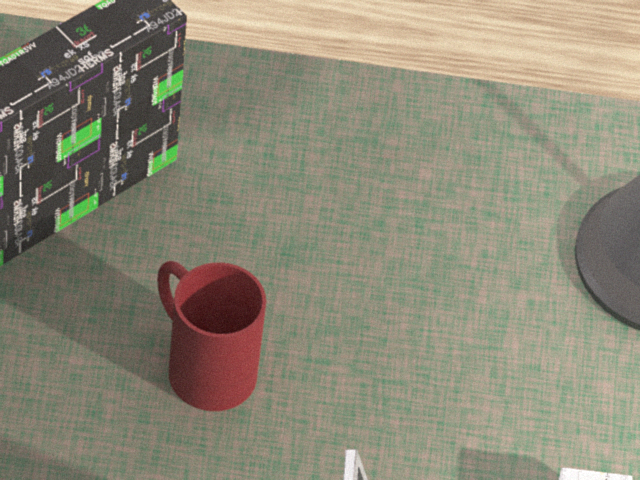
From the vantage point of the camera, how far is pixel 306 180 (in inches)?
96.37

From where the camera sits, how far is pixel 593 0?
379.0cm

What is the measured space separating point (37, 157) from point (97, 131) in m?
0.061

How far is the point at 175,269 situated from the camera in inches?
89.51

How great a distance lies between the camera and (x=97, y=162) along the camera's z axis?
2362 mm

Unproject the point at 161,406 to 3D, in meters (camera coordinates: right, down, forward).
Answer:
(-0.124, 0.130, 2.302)

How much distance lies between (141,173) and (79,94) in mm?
166

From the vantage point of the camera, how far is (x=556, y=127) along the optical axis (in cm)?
250.5

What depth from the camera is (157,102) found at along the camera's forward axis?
2.363 m

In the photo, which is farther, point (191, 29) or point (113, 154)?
point (191, 29)

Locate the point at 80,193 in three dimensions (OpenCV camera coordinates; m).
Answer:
(-0.193, -0.037, 2.377)

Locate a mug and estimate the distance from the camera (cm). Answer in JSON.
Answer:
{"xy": [206, 312], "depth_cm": 231.0}

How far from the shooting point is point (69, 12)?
12.148 ft

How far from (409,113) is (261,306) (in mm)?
316

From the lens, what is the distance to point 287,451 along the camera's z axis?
228.7 cm

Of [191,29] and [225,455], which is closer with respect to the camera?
[225,455]

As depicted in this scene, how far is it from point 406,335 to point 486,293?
3.16 inches

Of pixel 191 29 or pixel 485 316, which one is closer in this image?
pixel 485 316
